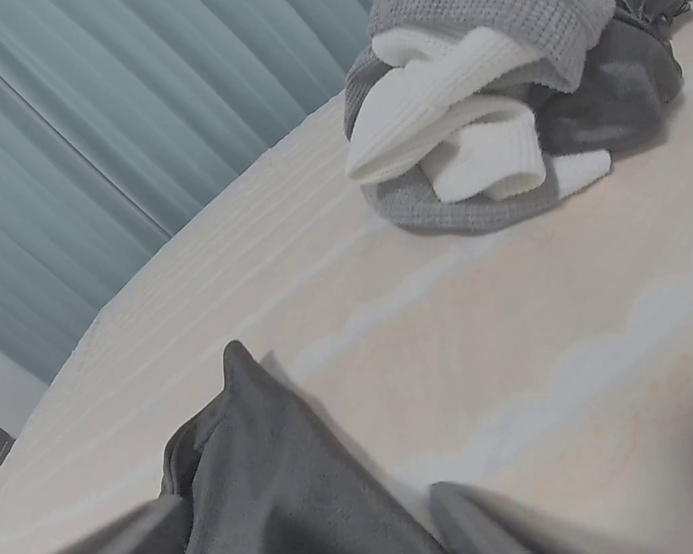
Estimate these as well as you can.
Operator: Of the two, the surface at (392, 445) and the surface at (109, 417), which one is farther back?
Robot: The surface at (109, 417)
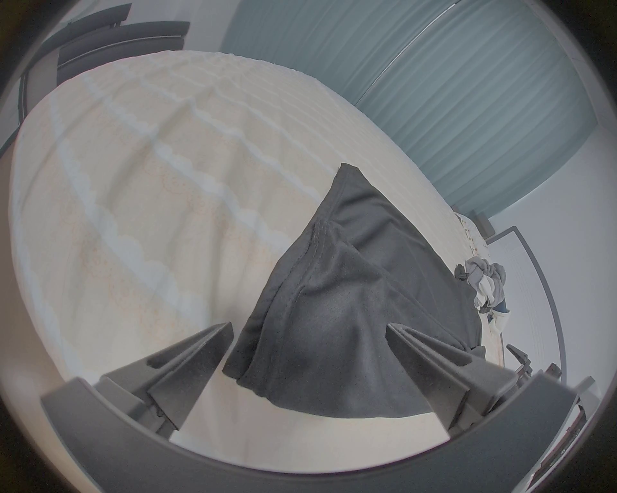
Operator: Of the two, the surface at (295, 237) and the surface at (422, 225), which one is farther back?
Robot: The surface at (422, 225)
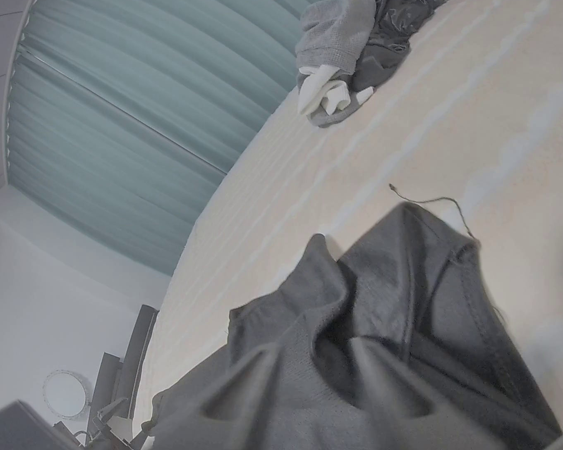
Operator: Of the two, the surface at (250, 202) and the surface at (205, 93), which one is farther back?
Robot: The surface at (205, 93)
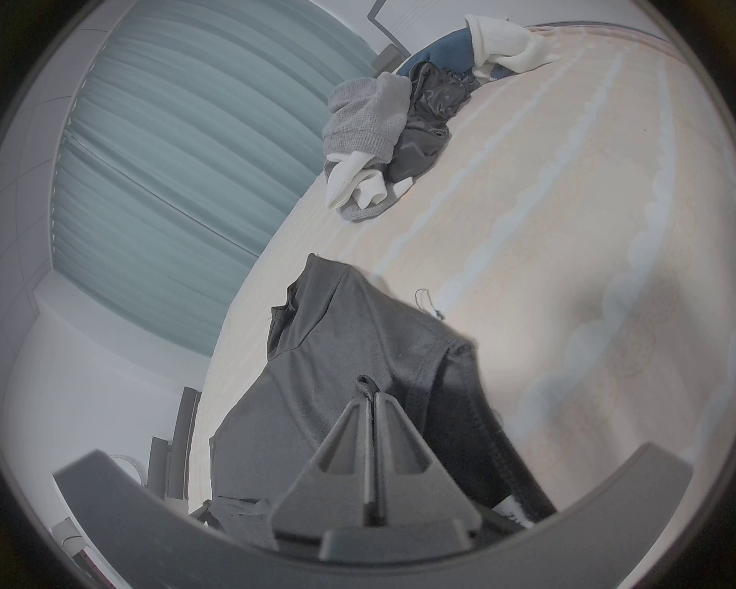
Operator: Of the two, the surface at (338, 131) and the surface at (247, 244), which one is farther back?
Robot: The surface at (247, 244)
